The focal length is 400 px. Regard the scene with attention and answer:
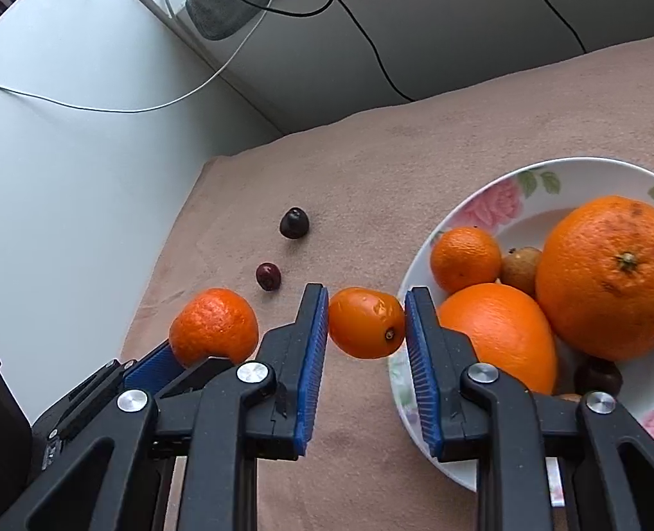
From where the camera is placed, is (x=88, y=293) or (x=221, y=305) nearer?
(x=221, y=305)

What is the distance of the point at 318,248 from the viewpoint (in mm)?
332

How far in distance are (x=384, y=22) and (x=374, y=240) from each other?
282 millimetres

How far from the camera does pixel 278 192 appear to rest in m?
0.41

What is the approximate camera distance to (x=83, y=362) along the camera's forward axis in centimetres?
42.2

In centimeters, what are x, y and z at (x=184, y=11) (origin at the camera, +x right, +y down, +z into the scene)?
(-22.2, -36.2, 46.9)

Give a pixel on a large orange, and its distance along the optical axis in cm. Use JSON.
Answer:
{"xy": [494, 338], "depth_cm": 14.1}

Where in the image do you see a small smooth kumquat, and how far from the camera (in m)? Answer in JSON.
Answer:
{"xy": [366, 322], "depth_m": 0.118}

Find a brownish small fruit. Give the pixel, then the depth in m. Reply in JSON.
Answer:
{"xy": [521, 271], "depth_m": 0.182}

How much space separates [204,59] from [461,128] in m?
0.47

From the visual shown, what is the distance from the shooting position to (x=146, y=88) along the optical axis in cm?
48.7

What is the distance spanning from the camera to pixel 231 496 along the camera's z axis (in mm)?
52

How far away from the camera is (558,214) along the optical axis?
192 millimetres

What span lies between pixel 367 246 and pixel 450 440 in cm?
23.8

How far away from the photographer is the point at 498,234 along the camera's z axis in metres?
0.21

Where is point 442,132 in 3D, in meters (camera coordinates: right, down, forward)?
(0.093, -0.107, 0.298)

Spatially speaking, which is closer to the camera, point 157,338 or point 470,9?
point 470,9

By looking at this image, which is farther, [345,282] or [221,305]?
[345,282]

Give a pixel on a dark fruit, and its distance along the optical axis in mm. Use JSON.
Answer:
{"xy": [597, 375], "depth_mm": 141}

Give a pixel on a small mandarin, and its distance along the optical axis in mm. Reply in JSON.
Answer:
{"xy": [466, 259], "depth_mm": 186}

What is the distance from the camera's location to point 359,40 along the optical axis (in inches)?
17.01

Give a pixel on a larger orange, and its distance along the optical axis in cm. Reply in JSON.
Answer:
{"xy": [613, 277], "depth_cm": 12.2}

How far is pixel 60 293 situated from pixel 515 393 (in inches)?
19.40
